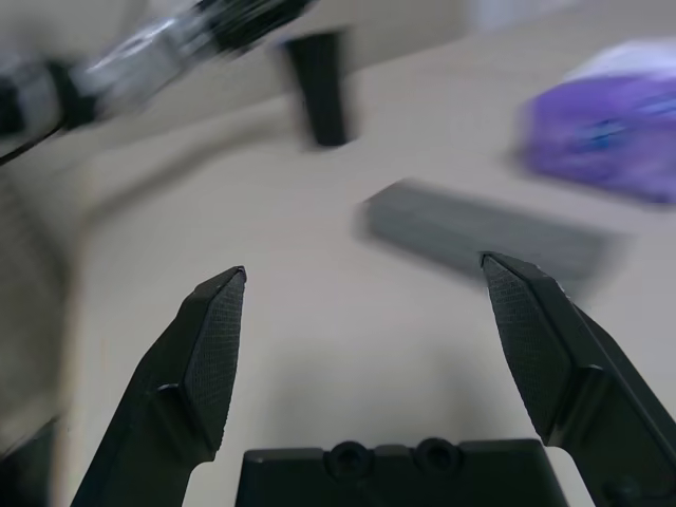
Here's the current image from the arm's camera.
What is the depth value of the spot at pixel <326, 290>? Looks like 27.4 centimetres.
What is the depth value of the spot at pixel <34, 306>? Looks like 103.0 centimetres.
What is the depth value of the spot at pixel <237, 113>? Looks like 70.7 centimetres.
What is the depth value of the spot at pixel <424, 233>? Looks like 26.7 centimetres.
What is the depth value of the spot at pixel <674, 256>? Looks like 23.8 centimetres.
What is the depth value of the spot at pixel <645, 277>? Looks like 23.0 centimetres.
